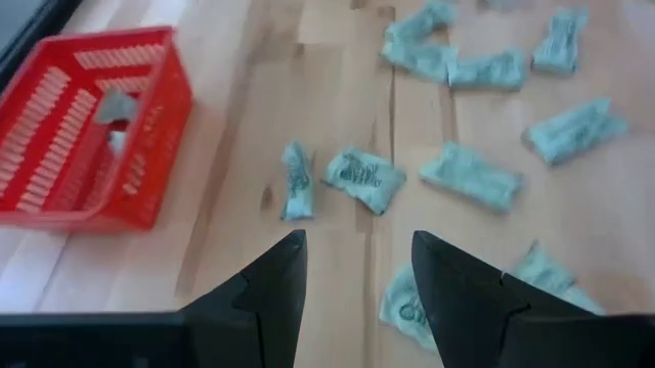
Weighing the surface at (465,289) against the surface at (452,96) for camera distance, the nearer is the surface at (465,289).
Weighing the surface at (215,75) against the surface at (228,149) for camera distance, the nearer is the surface at (228,149).
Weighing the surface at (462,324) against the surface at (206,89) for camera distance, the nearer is the surface at (462,324).
